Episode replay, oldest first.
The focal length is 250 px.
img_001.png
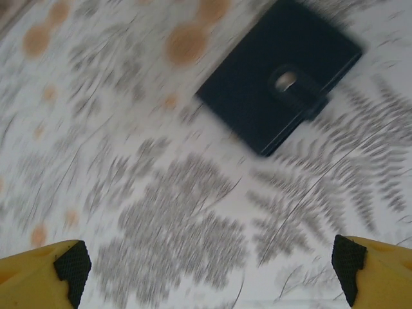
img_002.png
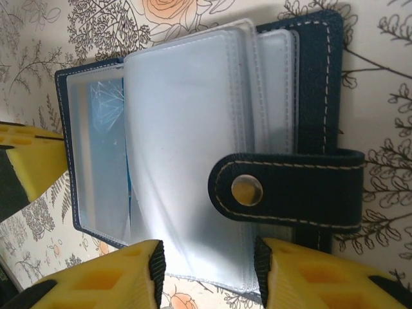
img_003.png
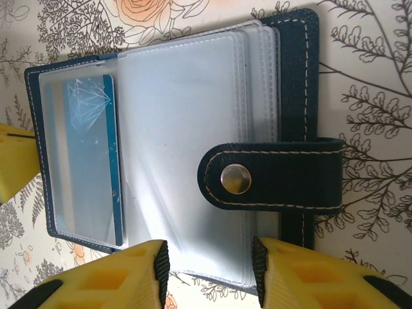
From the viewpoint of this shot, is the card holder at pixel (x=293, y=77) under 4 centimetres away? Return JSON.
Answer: {"result": false}
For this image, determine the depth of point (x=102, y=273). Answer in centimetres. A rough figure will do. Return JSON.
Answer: {"result_cm": 7}
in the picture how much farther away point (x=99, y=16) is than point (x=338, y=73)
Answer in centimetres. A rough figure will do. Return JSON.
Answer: {"result_cm": 5}
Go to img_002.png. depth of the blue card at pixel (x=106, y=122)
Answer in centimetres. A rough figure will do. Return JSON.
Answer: {"result_cm": 13}
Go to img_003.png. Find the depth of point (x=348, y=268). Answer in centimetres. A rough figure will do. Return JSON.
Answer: {"result_cm": 7}
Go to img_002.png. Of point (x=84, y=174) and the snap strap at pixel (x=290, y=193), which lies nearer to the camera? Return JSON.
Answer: {"result": "snap strap at pixel (x=290, y=193)"}
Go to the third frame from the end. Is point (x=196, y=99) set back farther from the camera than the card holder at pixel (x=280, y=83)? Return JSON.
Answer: {"result": true}
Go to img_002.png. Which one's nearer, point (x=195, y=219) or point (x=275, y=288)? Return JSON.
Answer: {"result": "point (x=275, y=288)"}
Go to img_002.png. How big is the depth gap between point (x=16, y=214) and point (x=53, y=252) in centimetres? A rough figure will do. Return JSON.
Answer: {"result_cm": 5}
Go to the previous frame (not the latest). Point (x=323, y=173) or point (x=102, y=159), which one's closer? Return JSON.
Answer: {"result": "point (x=323, y=173)"}
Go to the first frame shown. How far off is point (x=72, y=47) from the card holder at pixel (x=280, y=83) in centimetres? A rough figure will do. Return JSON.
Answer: {"result_cm": 22}
